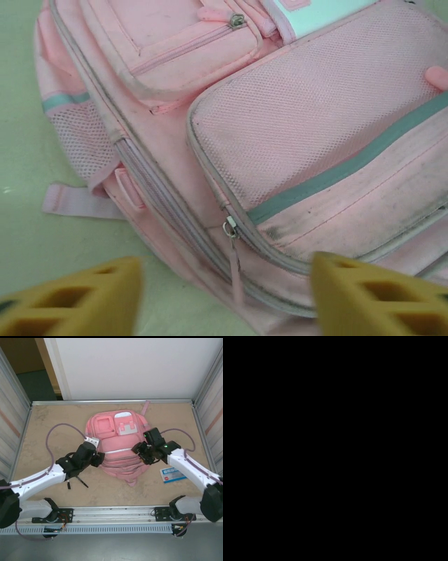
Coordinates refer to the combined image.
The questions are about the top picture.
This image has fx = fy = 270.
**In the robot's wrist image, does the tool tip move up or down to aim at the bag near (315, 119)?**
up

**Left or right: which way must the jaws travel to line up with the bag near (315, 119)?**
right

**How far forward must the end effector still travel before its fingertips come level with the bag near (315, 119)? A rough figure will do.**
12 cm

